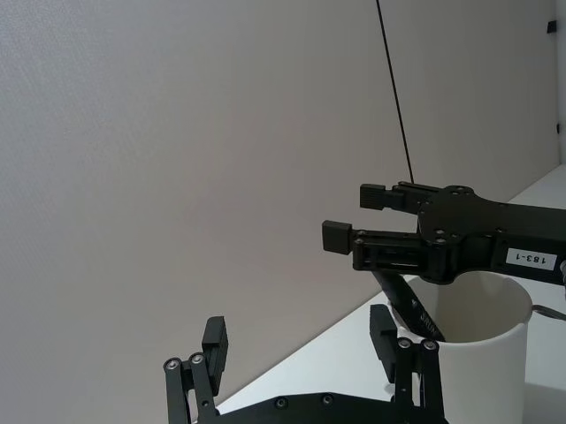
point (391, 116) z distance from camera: 42.7 cm.
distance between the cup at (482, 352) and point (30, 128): 33.0 cm.
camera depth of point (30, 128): 24.5 cm.
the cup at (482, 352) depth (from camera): 19.9 cm.
